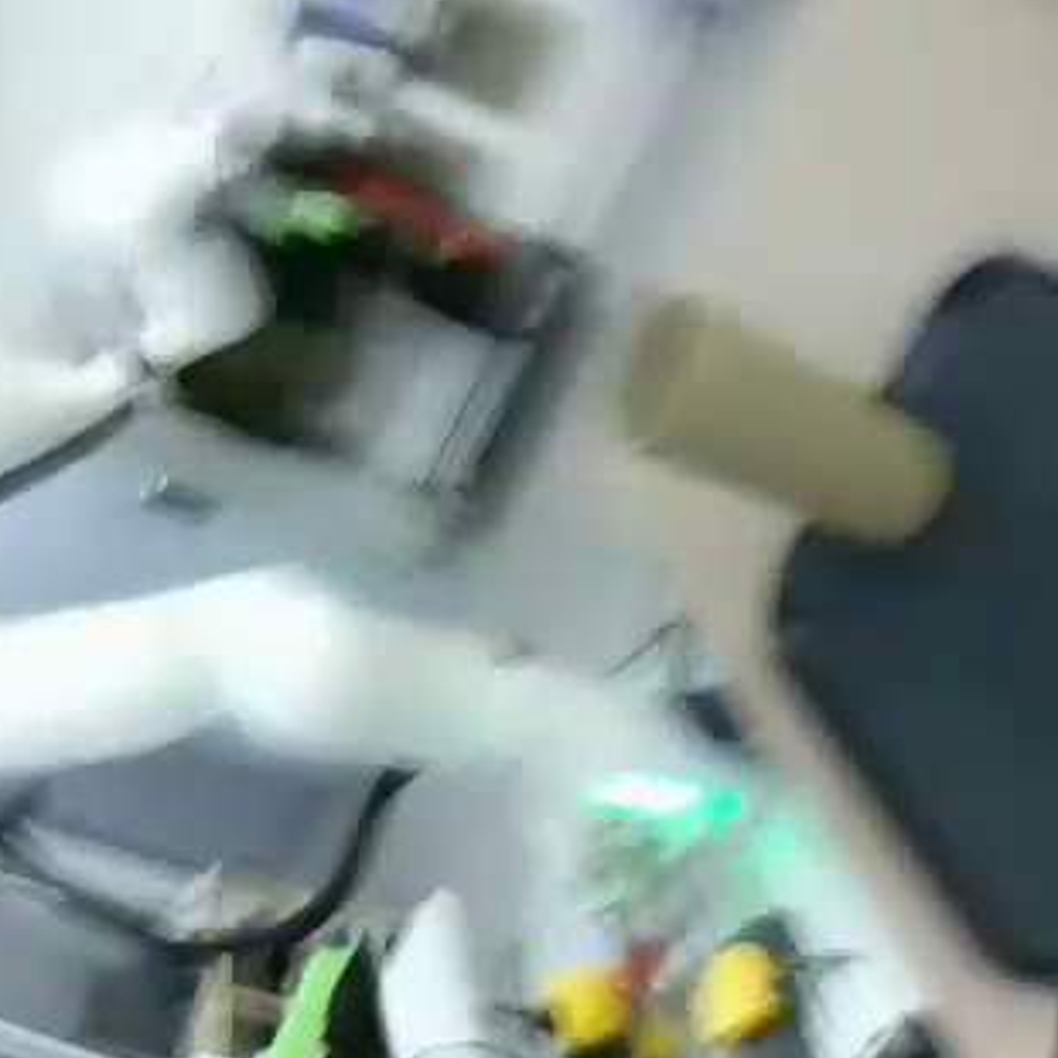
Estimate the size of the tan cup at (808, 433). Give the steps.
Actual span ≈ 17.1 cm
Edges: (632, 361), (947, 491)
Apparent span = √((947 − 632)² + (491 − 361)²) = 341 px
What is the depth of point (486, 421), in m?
4.26
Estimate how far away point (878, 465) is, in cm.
58.9
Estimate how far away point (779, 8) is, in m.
3.44
